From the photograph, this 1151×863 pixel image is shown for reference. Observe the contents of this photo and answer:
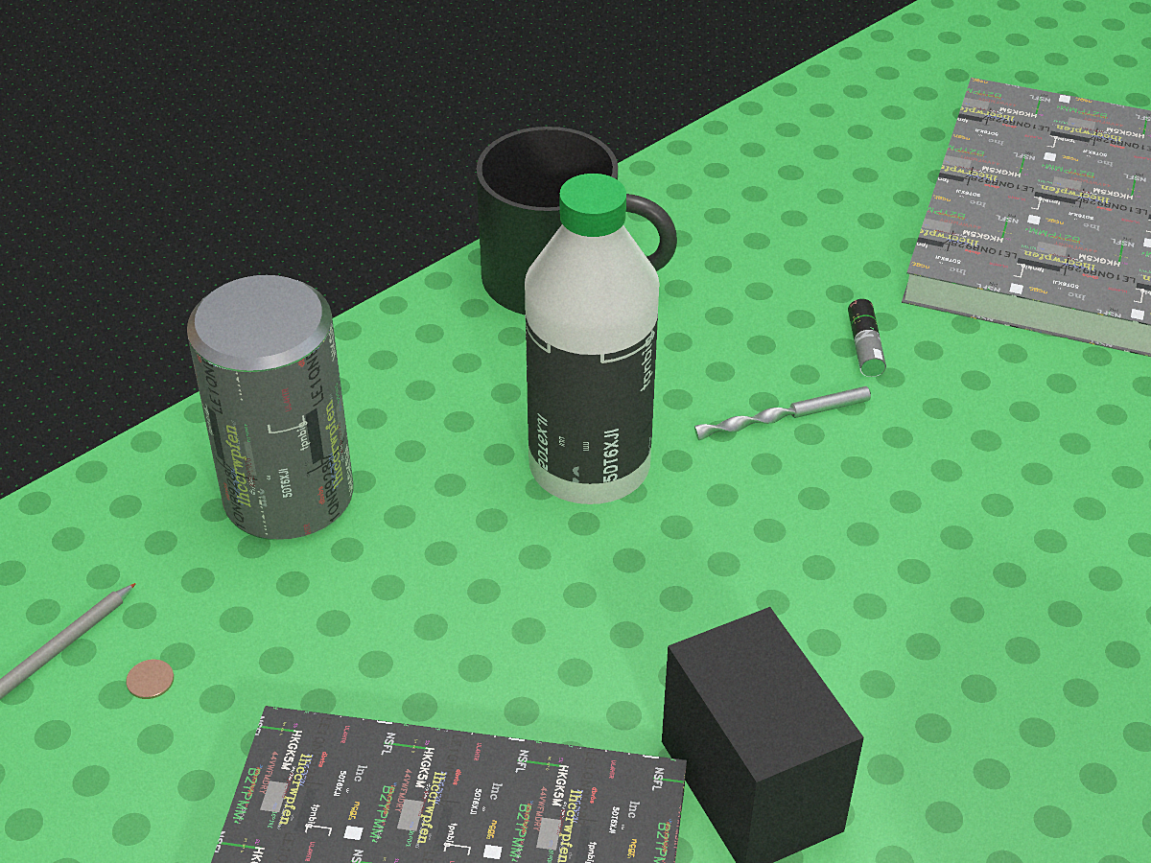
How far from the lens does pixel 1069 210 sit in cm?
100.4

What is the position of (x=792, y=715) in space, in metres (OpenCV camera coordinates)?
(0.088, 0.115, 0.689)

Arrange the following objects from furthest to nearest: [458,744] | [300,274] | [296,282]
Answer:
[300,274] > [296,282] > [458,744]

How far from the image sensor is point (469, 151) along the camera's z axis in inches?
97.54

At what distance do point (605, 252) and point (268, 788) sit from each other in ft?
0.910

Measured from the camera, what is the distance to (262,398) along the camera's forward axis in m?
0.775

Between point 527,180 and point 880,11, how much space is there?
1.916 metres

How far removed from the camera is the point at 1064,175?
102.8cm

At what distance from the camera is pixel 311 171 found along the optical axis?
2.443 m

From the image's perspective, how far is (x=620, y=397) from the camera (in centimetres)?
81.8

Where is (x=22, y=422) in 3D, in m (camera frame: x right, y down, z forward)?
(-0.672, -0.011, 2.077)

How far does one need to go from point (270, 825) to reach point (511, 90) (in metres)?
2.006

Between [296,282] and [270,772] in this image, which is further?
[296,282]

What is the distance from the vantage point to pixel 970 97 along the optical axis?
1.087m

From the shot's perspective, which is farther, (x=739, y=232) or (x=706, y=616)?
(x=739, y=232)

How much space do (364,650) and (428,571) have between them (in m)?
0.055

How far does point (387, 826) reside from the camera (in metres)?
0.703

